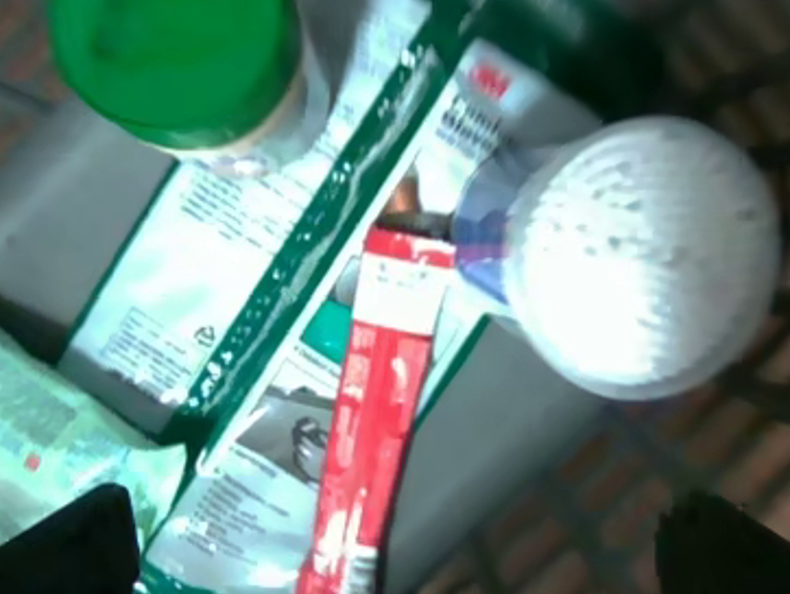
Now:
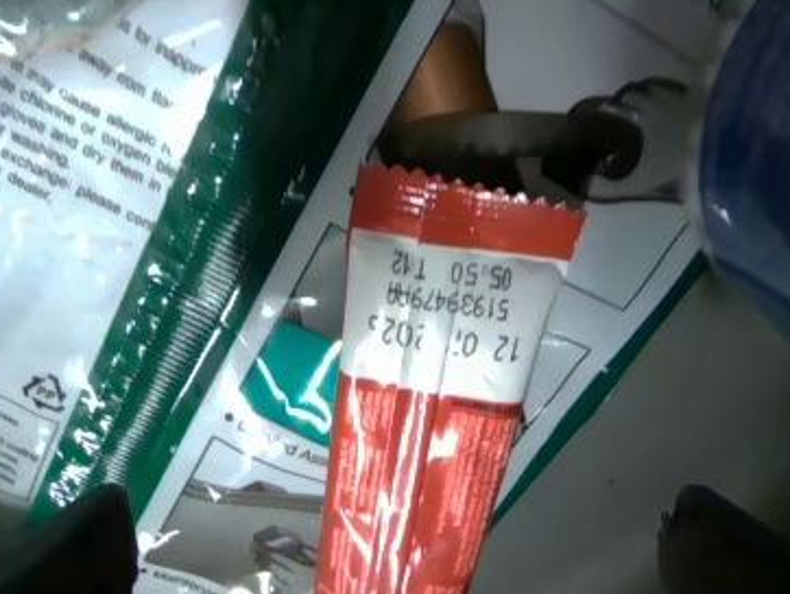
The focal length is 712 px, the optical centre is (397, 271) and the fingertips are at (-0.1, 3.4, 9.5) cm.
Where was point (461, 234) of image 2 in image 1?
[407, 256]
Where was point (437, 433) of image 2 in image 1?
[394, 350]
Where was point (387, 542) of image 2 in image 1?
[367, 411]
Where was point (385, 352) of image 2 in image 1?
[373, 308]
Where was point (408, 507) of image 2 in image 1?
[378, 390]
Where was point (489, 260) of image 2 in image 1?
[419, 268]
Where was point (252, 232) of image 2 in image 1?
[319, 257]
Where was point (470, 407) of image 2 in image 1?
[409, 336]
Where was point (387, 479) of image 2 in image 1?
[370, 375]
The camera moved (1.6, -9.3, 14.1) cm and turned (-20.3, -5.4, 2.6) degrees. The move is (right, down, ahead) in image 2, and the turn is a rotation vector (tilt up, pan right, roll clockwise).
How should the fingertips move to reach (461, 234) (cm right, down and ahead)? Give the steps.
Same point in image 1: (407, 256)
Lens distortion: small
Without the rotation = (407, 256) rotated by (20.3, 5.4, -2.6) degrees = (472, -13)
Shift in y = -13 − 234 = -247 px
Pixels from centre = -13 − 271 = -284 px
Depth = (focal length × move down − pixels from centre × move ahead) ÷ shift = (712 × (-9.3) − (-284) × 14.1) ÷ (-247) = (-6621.6 − (-4004.4)) ÷ (-247) = -2617.2 ÷ (-247) = 10.6 cm
Right of the camera = (x − centre x) × depth ÷ focal length = (461 − 397) × 10.6 ÷ 712 = 1.0 cm
Down from the camera = (y − centre y) × depth ÷ focal length = (234 − 271) × 10.6 ÷ 712 = -0.6 cm
From the fingertips = (right, down, depth) − fingertips = (1.0, -0.6, 10.6) − (-0.1, 3.4, 9.5) = (1.1, -4.0, 1.1) cm
Between the fingers? no
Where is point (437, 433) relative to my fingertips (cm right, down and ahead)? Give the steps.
Same point in image 1: (394, 350)
Lens distortion: small
Without the rotation = (394, 350) rotated by (20.3, 5.4, -2.6) degrees = (461, 92)
Shift in y = 92 − 433 = -341 px
Pixels from centre = 92 − 271 = -179 px
Depth = (focal length × move down − pixels from centre × move ahead) ÷ shift = (712 × (-9.3) − (-179) × 14.1) ÷ (-341) = (-6621.6 − (-2523.9)) ÷ (-341) = -4097.7 ÷ (-341) = 12.0 cm
Right of the camera = (x − centre x) × depth ÷ focal length = (437 − 397) × 12.0 ÷ 712 = 0.7 cm
Down from the camera = (y − centre y) × depth ÷ focal length = (433 − 271) × 12.0 ÷ 712 = 2.7 cm
From the fingertips = (right, down, depth) − fingertips = (0.7, 2.7, 12.0) − (-0.1, 3.4, 9.5) = (0.8, -0.7, 2.5) cm
Between the fingers? no
